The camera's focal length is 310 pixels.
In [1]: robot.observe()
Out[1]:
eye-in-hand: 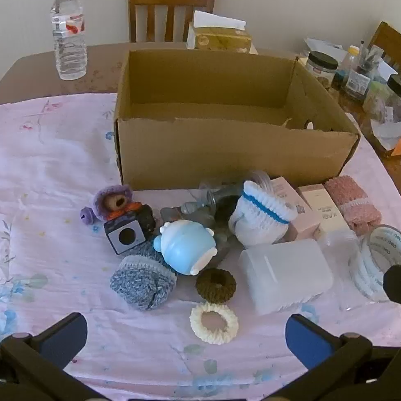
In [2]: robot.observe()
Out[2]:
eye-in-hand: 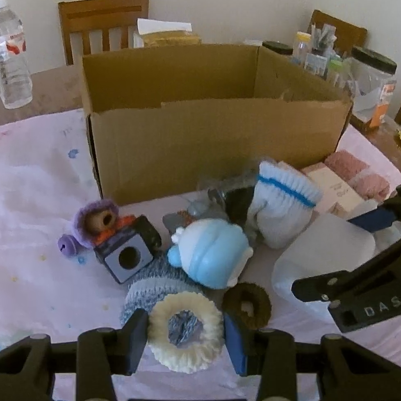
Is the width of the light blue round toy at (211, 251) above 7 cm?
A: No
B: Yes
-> A
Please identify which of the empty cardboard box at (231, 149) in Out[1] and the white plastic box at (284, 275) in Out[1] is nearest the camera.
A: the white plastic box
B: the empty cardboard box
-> A
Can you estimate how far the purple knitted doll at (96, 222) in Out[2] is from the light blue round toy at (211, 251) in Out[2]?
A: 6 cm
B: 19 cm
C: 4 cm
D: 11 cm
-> D
